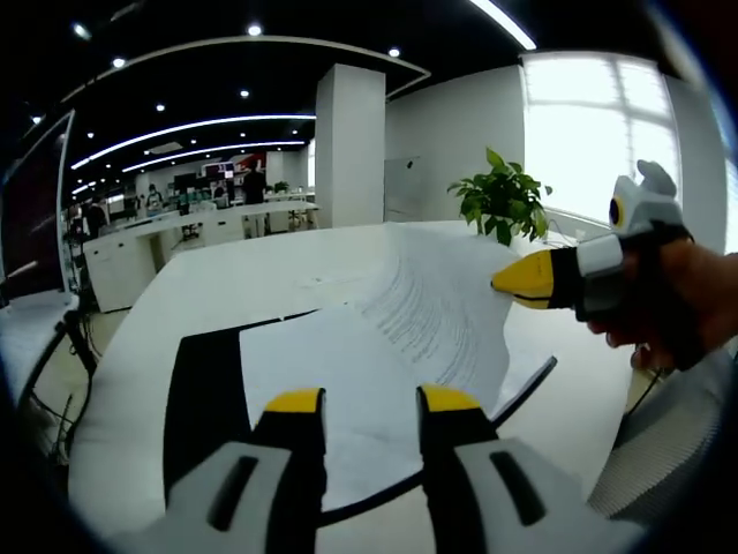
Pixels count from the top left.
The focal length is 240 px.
Q: Which one's nearer, the spot at pixel (x=548, y=219) or the spot at pixel (x=265, y=117)?
A: the spot at pixel (x=548, y=219)
Q: Which is the far one, the spot at pixel (x=196, y=134) or the spot at pixel (x=180, y=267)?
A: the spot at pixel (x=196, y=134)
Q: Which is more close to camera, the spot at pixel (x=190, y=155) or the spot at pixel (x=481, y=120)?
A: the spot at pixel (x=481, y=120)
Q: The spot at pixel (x=190, y=155) is how far from the spot at pixel (x=548, y=219)?
A: 25.3 ft
Q: Compute the depth of the spot at pixel (x=347, y=353) in camera coordinates.
A: 1.0 ft
Q: Distance from the spot at pixel (x=481, y=120) to the spot at pixel (x=196, y=134)?
A: 19.9 ft
